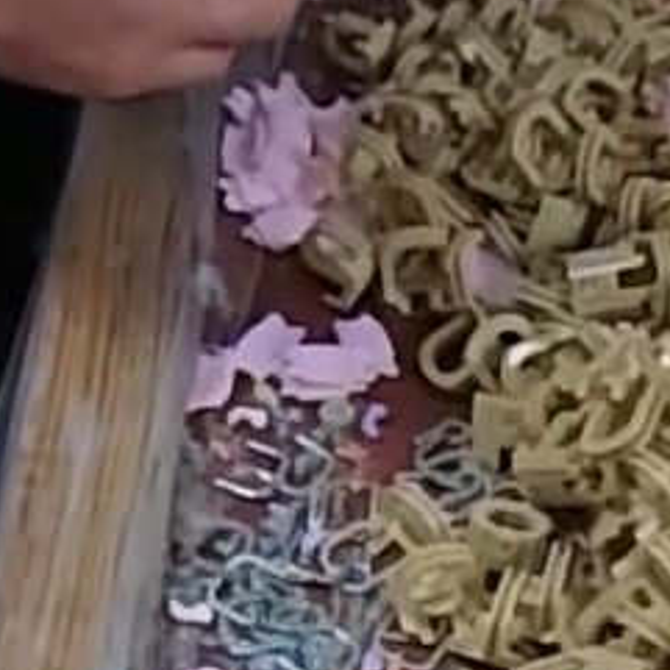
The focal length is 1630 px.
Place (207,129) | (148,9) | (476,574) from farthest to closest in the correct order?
(207,129)
(148,9)
(476,574)

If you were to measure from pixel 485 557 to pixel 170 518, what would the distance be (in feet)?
0.271

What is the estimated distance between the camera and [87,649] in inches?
15.50

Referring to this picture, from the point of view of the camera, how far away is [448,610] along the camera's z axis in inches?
16.44

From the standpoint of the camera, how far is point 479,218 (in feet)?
1.593

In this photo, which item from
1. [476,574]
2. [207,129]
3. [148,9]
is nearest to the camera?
[476,574]

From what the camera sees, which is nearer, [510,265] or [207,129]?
[510,265]

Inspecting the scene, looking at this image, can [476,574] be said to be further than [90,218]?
No

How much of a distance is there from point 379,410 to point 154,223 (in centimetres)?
8.9

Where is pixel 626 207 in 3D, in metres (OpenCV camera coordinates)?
(0.086, -0.038, 0.483)

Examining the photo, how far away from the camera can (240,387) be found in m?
0.473

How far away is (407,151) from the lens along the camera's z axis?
1.663 ft

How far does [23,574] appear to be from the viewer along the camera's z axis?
40.7cm

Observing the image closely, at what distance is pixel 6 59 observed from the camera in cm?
48.9

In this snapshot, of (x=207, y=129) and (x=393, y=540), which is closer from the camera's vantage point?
(x=393, y=540)

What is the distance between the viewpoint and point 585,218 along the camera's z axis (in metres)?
0.481

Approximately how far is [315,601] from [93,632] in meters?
0.059

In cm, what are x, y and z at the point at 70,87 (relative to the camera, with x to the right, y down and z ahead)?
(-7.7, -7.2, 49.0)

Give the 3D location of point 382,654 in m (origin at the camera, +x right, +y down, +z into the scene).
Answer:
(0.012, 0.081, 0.412)

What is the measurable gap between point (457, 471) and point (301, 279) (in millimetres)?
87

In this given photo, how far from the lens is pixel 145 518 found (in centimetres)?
42.5

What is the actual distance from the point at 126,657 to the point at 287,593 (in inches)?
1.91

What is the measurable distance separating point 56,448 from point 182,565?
0.045m
